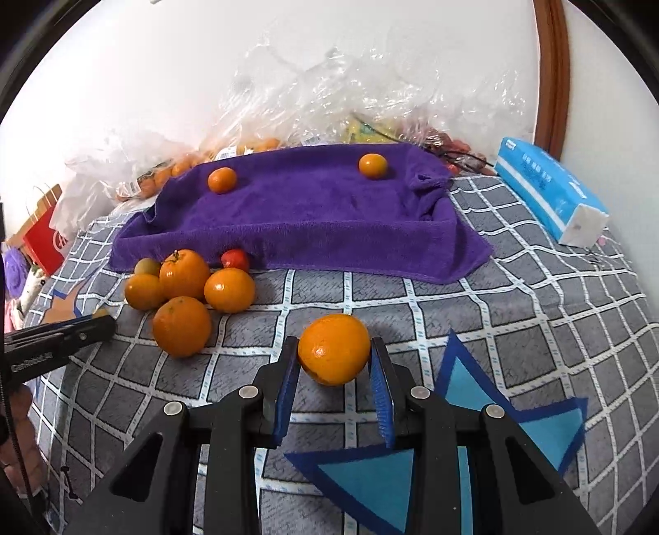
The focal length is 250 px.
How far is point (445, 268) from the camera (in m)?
0.167
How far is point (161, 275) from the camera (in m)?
0.161
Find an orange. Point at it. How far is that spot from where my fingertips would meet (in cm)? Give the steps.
Where the fingertips would meet: at (336, 350), depth ≈ 12.9 cm
Orange: at (334, 349), depth ≈ 10.1 cm
Forward = object depth − fingertip depth = 10.1 − 12.9 = -2.8 cm
Right of the fingertips ≈ -0.1 cm
Down from the fingertips ≈ -0.8 cm
Distance = √(forward² + right² + down²) = √((-2.8)² + (-0.1)² + (-0.8)²) = 2.9 cm
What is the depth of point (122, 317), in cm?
16.9
